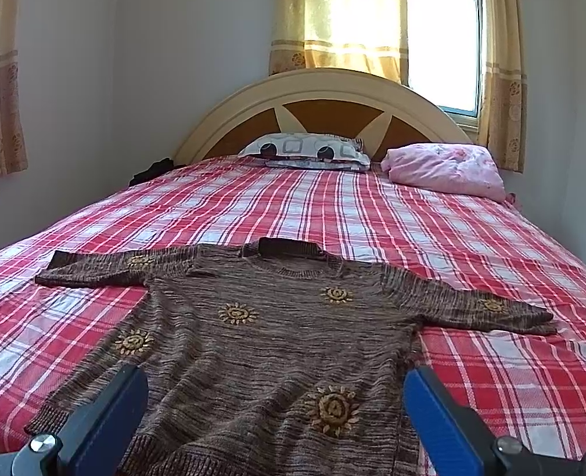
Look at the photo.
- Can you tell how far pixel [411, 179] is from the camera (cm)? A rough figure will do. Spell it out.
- One hundred forty-eight centimetres
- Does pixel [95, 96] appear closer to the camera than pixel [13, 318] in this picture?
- No
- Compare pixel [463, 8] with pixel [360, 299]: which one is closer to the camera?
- Pixel [360, 299]
